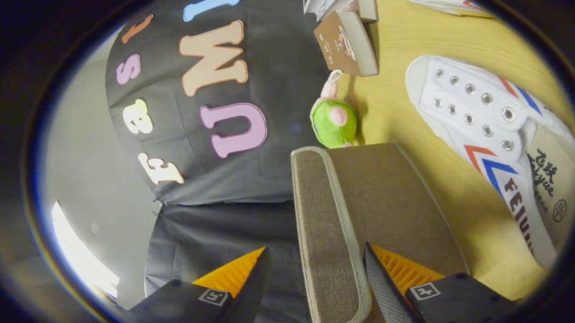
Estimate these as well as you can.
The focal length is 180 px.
**Measured from the camera, is pixel (340, 177) farther than pixel (217, 192)?**
Nope.

**How far apart are pixel (217, 192) and pixel (164, 206) in real space, point to point? Answer in cm.**
About 59.3 cm apart.

**Between pixel (169, 112) and pixel (340, 177), what's the distance? Answer in cm.**
They're about 97.8 cm apart.

**How far is pixel (164, 206) beyond pixel (169, 112) as seen from the camera? Answer in cm.**
Roughly 43.1 cm.

**the depth at pixel (384, 220)? Answer in cm.**
About 14.8 cm from the camera.

